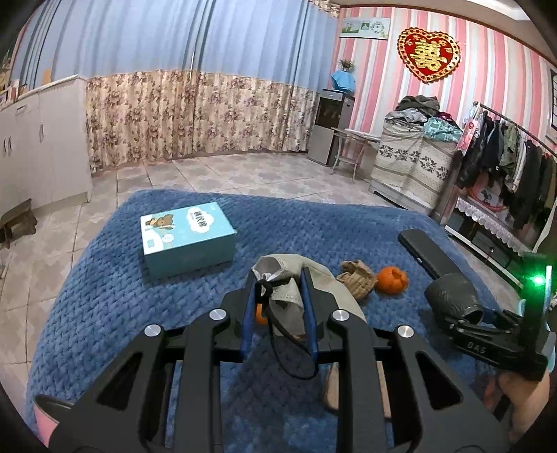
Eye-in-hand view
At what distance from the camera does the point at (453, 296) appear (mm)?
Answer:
Approx. 180 mm.
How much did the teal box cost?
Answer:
Can't tell from the photo
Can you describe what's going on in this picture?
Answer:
Black gripper fingers reach over a dark blue surface with a teal box, a beige item and some orange objects, while a hand holds a black device at the right, in a room with curtains and a rack of clothes.
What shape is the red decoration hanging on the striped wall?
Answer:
A heart
